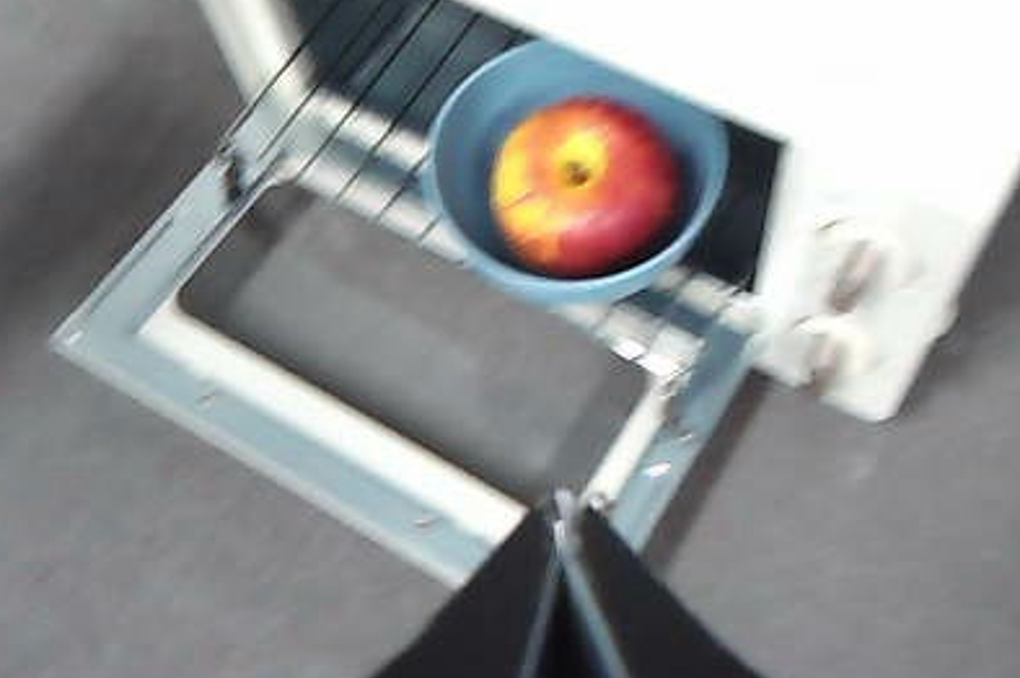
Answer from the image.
Query: Need depth of the blue bowl seen at (537, 73) from the camera.
Result: Approximately 48.4 cm
Query: Need depth of the apple seen at (583, 182) from the camera.
Result: Approximately 45.2 cm
Query: gripper aperture needed for the apple seen at (583, 182)?
Result: Approximately 7.3 cm
